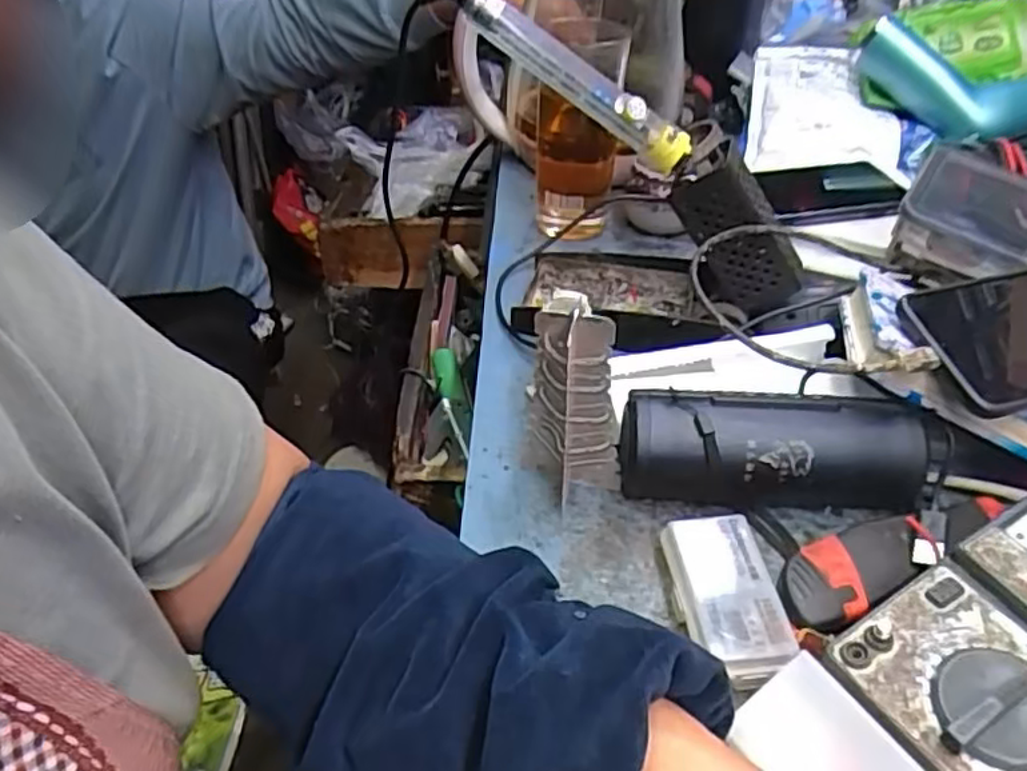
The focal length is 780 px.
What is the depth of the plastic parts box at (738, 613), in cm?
36.9
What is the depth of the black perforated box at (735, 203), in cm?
46.6
